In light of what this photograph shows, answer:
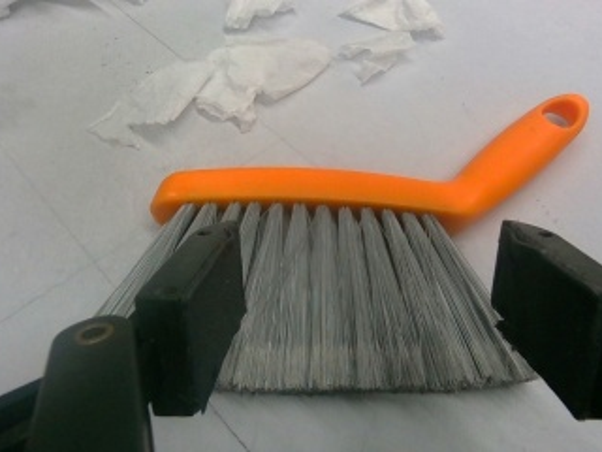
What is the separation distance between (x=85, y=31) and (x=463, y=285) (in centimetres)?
22.9

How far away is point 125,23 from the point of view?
0.759 ft

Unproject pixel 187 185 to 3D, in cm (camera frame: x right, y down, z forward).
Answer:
(-4.2, -1.5, 15.5)

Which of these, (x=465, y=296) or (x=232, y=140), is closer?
(x=465, y=296)

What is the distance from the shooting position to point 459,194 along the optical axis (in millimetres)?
156

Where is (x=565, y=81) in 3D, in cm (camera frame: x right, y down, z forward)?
(15.0, -8.2, 21.9)

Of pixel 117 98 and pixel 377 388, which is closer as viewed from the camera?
pixel 377 388

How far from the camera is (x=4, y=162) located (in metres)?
0.175

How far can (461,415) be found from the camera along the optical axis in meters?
0.125

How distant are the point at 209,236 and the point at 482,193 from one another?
0.381 ft

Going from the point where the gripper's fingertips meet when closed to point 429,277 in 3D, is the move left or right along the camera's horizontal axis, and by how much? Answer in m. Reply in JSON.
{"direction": "right", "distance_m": 0.023}

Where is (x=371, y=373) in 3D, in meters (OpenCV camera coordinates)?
(0.022, 0.045, 0.123)

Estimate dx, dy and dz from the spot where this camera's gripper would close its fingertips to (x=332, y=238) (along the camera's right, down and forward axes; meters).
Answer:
(-0.006, -0.002, 0.035)

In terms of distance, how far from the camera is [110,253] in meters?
0.154

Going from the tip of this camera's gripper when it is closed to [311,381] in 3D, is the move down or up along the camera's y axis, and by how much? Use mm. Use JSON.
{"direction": "down", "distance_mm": 40}

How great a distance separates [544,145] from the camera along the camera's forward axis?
172 mm

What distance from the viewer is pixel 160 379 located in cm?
7.0

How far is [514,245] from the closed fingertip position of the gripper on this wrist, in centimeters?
3.9

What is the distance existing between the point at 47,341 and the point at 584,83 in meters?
0.282

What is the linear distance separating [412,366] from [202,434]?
0.066 m

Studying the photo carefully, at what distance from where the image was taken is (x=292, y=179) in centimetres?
15.4

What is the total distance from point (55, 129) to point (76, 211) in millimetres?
49

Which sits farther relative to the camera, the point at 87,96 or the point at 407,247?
the point at 87,96

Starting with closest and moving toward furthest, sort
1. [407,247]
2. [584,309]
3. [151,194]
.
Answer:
[584,309], [407,247], [151,194]

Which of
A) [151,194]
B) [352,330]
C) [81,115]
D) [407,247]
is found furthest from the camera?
[81,115]

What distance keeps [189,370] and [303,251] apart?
0.228 ft

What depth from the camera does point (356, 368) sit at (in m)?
0.124
